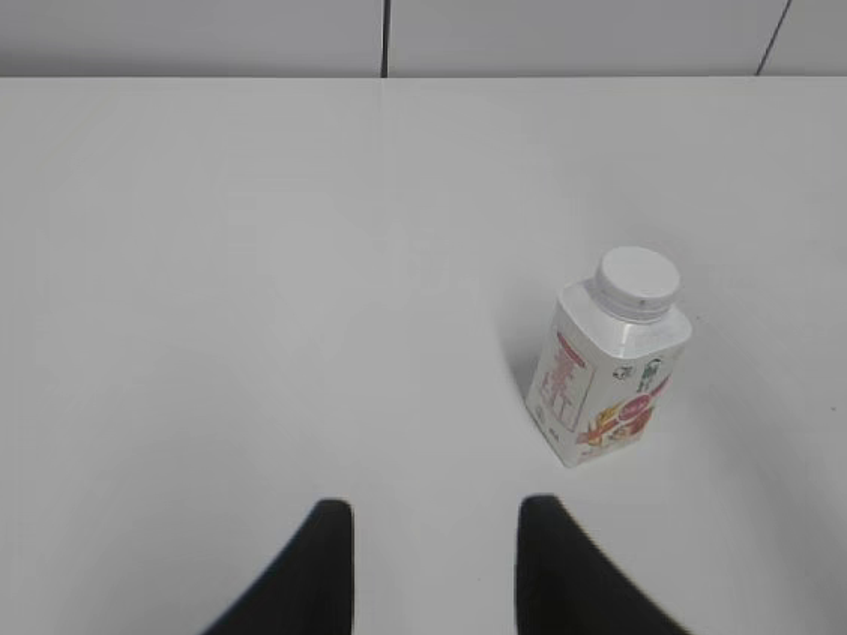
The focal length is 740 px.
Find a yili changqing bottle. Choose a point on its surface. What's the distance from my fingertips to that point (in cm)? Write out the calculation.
Where the fingertips would meet: at (437, 553), depth: about 12.0 cm
Yili changqing bottle: at (607, 367), depth: about 36.7 cm
Forward = object depth - fingertip depth = 36.7 - 12.0 = 24.7 cm
Right of the fingertips: about 9.0 cm
Down from the fingertips: about -2.0 cm
Straight-line distance = sqrt(forward^2 + right^2 + down^2) = sqrt(24.7^2 + 9.0^2 + (-2.0)^2) = 26.4 cm
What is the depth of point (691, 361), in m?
0.474
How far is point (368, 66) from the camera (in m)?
0.711
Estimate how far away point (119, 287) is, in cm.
50.1
